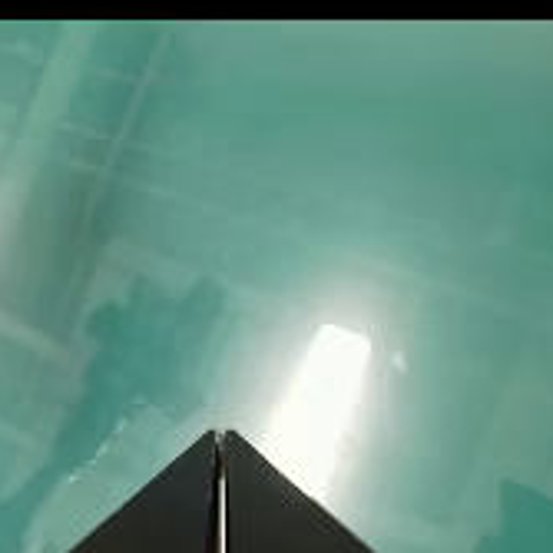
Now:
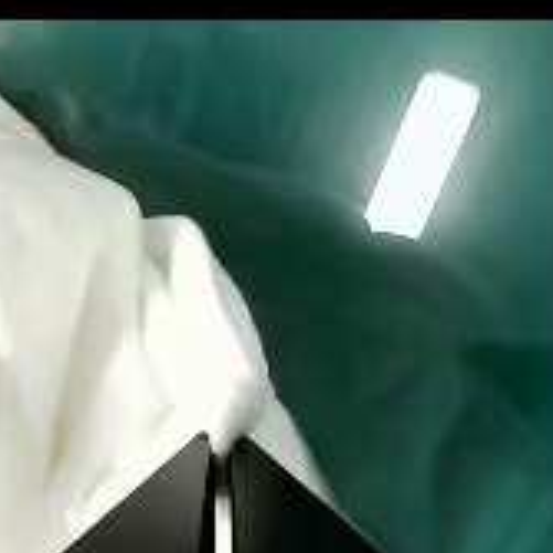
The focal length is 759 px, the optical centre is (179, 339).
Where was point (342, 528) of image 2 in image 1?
on the gripper
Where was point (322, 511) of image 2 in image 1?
on the gripper
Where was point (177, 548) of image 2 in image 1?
on the gripper
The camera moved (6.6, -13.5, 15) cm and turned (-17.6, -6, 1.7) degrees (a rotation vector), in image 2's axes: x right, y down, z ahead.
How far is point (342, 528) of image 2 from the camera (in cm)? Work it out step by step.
In image 1: it moves with the camera, so can't triangulate
Estimated depth ~ 12.1 cm
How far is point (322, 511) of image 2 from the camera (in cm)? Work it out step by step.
In image 1: it moves with the camera, so can't triangulate
Estimated depth ~ 12.5 cm
